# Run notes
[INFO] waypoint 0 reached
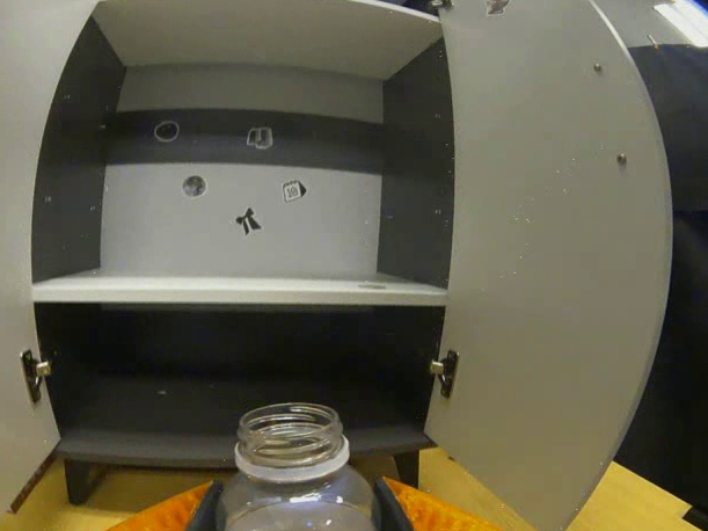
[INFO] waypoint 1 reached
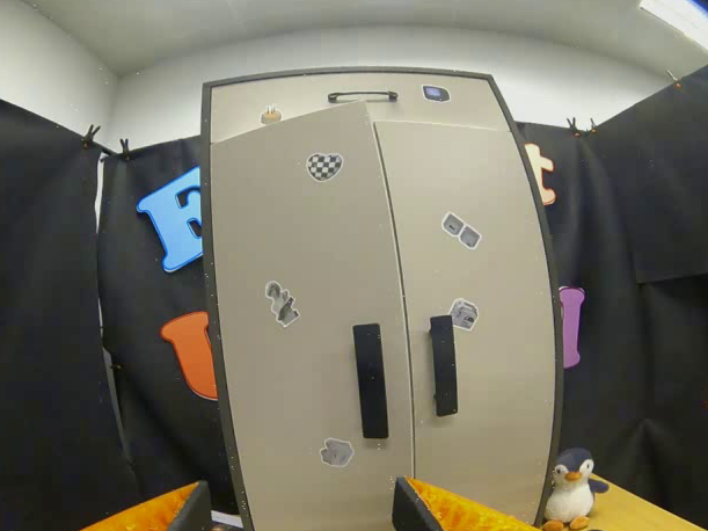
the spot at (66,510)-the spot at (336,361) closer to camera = The spot at (336,361).
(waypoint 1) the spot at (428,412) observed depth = 38.1 centimetres.
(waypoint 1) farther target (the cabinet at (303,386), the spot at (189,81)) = The spot at (189,81).
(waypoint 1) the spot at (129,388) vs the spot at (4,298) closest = The spot at (4,298).
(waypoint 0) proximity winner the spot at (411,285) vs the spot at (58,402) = The spot at (58,402).
